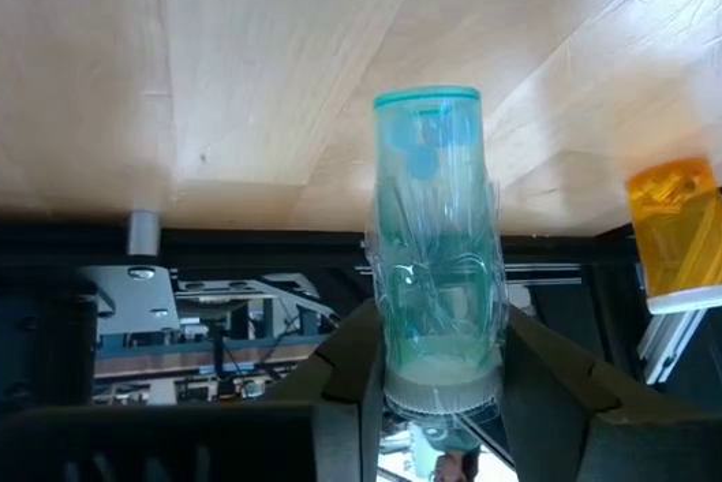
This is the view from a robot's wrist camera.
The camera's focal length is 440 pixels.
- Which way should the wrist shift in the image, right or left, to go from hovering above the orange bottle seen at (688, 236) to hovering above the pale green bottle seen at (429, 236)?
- left
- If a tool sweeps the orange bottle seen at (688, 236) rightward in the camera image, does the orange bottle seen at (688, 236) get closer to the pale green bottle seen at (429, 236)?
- no
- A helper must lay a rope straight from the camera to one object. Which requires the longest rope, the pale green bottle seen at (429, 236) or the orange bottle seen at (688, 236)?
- the orange bottle
